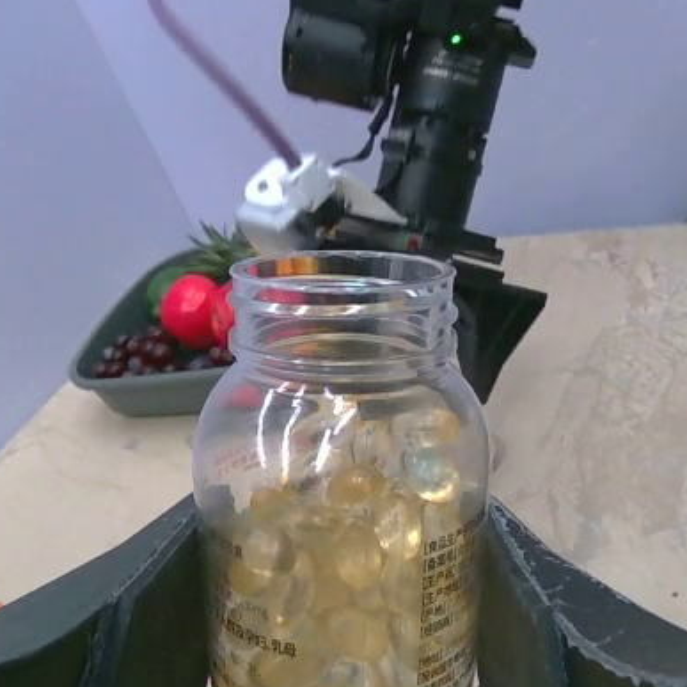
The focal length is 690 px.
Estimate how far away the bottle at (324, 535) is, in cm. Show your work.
True size: about 4.5 cm
Opposite edges: (203, 535), (480, 535)
Size in the image = 480 - 203 = 277 px
Depth = focal length * true size / size in the image = 690 * 4.5 / 277 = 11.2 cm
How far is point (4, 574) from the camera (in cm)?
58.1
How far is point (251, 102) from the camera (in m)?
0.820
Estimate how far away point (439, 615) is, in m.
0.110
